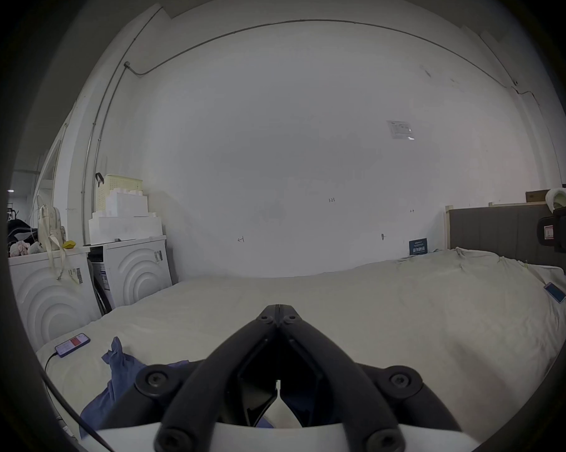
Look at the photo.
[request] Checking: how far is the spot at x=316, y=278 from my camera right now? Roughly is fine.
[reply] Around 0.99 m.
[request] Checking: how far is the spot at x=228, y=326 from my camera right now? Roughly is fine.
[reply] Around 0.52 m.
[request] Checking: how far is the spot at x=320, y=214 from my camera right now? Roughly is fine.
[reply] Around 1.15 m.
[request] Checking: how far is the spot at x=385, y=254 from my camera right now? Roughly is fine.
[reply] Around 1.10 m.
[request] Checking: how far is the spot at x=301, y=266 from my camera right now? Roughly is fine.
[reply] Around 1.16 m.
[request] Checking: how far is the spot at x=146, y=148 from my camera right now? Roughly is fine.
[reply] Around 1.30 m.
